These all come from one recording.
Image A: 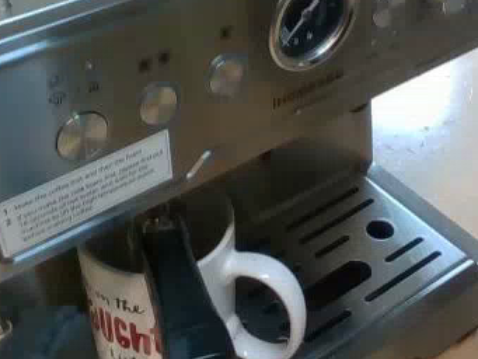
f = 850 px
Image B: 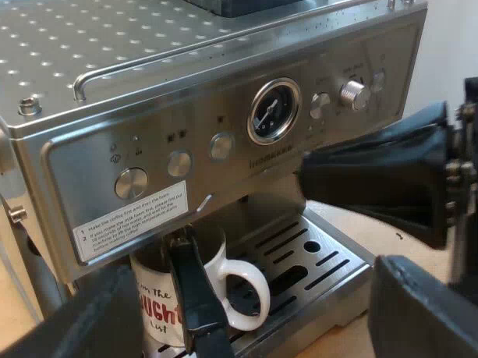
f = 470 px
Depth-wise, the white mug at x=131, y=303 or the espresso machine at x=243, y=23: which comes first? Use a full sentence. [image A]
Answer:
From the camera's viewpoint, the closer of the white mug at x=131, y=303 and the espresso machine at x=243, y=23 is the espresso machine.
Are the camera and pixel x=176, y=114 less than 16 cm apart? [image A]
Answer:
No
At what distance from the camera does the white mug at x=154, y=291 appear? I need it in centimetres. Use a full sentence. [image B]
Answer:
The distance between the camera and the white mug at x=154, y=291 comes out to 38.1 cm.
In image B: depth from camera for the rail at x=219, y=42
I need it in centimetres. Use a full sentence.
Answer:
The depth at the rail at x=219, y=42 is 28.1 cm.
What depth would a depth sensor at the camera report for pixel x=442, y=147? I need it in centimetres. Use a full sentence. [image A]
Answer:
The camera sees pixel x=442, y=147 at a depth of 71.4 cm.
